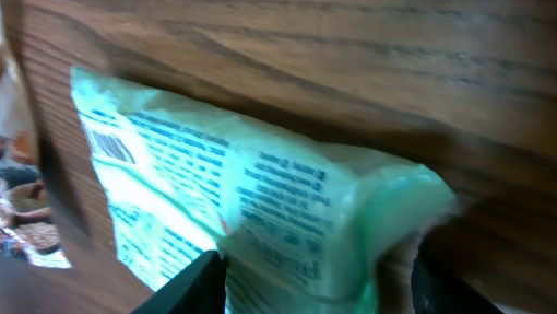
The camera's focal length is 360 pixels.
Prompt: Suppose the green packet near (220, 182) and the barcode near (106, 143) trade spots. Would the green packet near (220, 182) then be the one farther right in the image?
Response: No.

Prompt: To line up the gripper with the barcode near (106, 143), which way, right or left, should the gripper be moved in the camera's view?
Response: Left.

